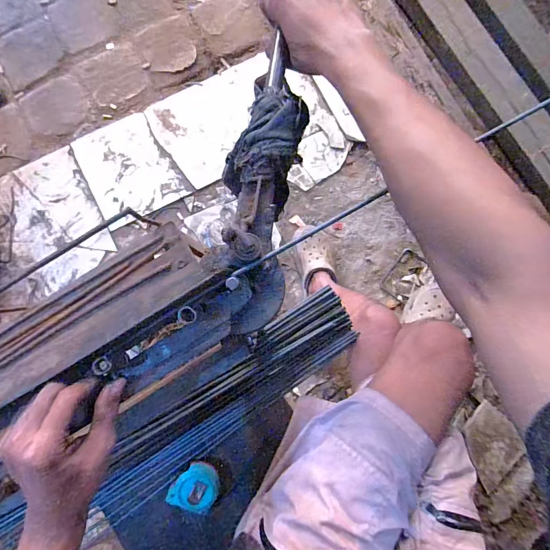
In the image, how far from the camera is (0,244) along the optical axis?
1.085 meters

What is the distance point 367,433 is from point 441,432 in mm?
98

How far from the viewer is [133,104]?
1.117 metres

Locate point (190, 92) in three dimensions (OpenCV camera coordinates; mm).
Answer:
(-275, -590, 1127)

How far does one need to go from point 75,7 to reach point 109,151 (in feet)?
1.572

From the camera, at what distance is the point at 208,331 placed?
0.335 m

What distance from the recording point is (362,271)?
1.141 m

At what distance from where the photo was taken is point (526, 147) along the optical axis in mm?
1099

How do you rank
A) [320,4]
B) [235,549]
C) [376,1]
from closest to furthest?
[320,4] < [235,549] < [376,1]

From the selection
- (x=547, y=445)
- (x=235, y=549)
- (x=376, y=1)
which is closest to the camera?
(x=547, y=445)

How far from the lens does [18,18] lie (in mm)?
1097

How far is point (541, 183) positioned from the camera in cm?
110.7

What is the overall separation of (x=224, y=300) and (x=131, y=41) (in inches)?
46.06

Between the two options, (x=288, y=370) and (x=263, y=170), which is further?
(x=288, y=370)

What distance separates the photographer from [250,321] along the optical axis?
0.343m

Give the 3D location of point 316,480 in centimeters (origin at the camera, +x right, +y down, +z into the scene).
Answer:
(5.0, 25.0, 45.5)

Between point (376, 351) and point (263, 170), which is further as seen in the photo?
point (376, 351)

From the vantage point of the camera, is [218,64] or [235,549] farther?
[218,64]

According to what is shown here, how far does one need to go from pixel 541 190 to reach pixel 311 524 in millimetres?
1163

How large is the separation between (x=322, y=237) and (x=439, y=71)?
26.59 inches

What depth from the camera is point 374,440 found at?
1.449ft

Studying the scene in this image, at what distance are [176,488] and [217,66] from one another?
1149 mm

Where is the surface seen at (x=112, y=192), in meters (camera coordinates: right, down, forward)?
(-0.509, -0.259, 1.102)
